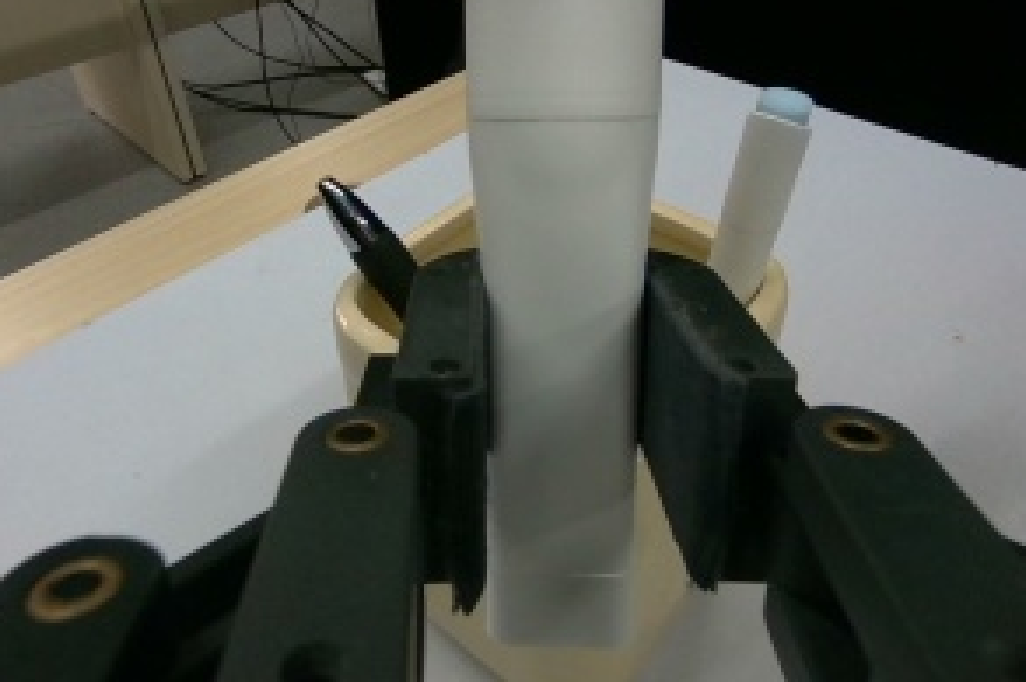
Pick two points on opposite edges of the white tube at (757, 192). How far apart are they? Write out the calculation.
Actual size: about 1.2 cm
Edges: (730, 183), (786, 202)
Size in the image = sqrt((786 - 730)^2 + (202 - 183)^2) = 59 px
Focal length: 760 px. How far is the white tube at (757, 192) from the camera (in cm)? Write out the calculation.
Distance from the camera = focal length * actual size / size in the image = 760 * 1.2 / 59 = 15.5 cm
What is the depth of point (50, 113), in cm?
208.2
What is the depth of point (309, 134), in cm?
192.2
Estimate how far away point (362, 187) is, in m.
0.420
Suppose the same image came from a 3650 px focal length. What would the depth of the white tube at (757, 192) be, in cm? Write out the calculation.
Distance from the camera = focal length * actual size / size in the image = 3650 * 1.2 / 59 = 74.2 cm
